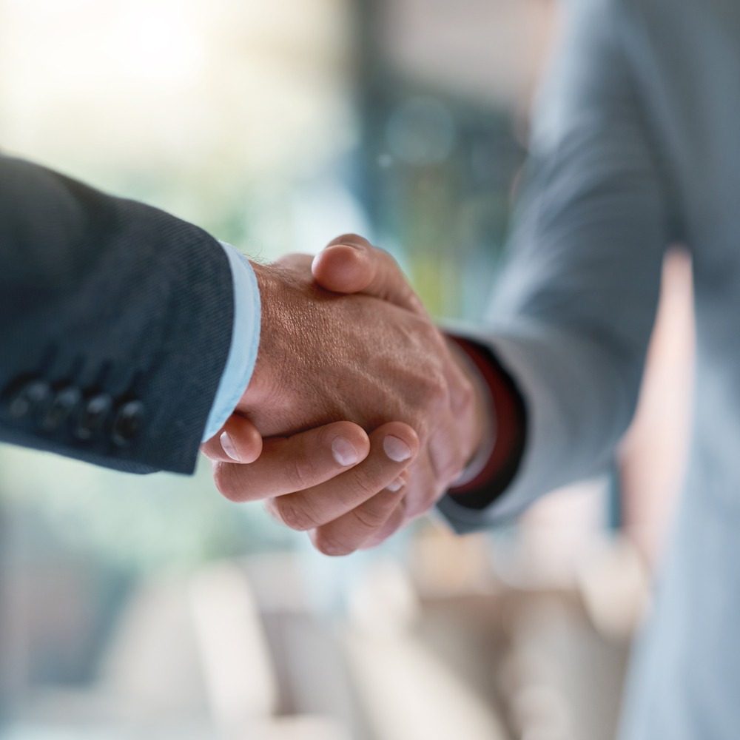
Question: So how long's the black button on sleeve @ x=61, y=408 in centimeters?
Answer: about 1.8 cm

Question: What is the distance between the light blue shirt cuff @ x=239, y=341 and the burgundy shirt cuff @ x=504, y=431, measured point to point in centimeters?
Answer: about 20.4 cm

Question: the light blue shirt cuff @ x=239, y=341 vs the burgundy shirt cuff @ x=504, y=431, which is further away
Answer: the burgundy shirt cuff

